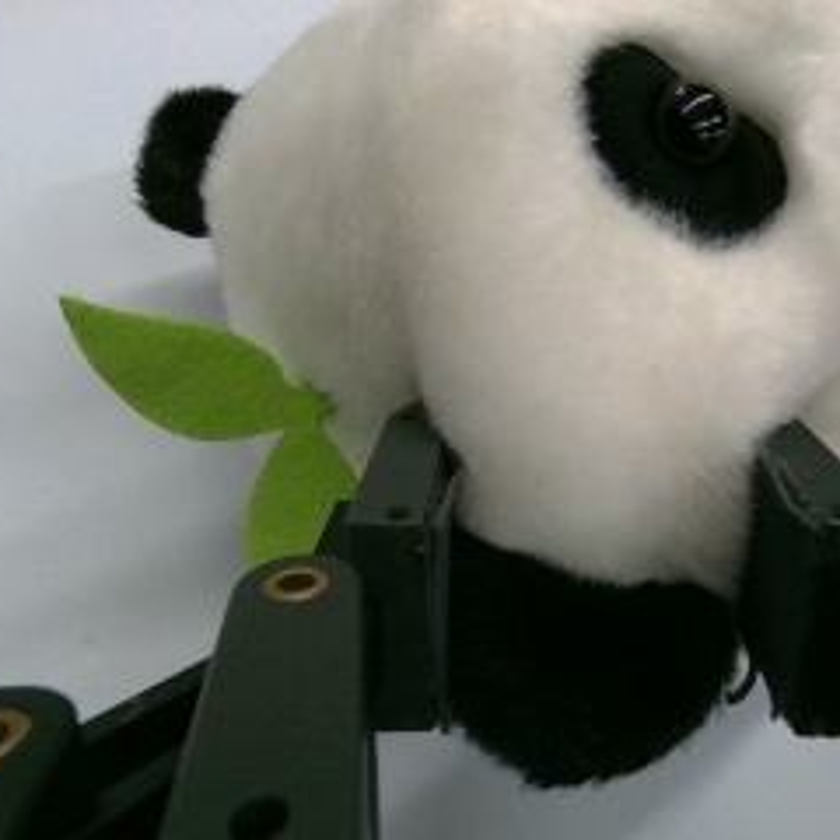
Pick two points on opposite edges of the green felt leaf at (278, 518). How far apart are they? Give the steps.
Physical size ≈ 2.4 cm
Opposite edges: (249, 561), (331, 443)
Size in pixels = √((331 − 249)² + (561 − 443)²) = 144 px
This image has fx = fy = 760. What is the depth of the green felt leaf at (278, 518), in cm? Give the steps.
Depth = focal length × physical size ÷ size in pixels = 760 × 2.4 ÷ 144 = 12.7 cm
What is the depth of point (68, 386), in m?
0.147
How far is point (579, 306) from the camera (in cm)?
8.0
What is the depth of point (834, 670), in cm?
7.3
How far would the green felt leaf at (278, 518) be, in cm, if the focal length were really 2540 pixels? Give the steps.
Depth = focal length × physical size ÷ size in pixels = 2540 × 2.4 ÷ 144 = 42.3 cm
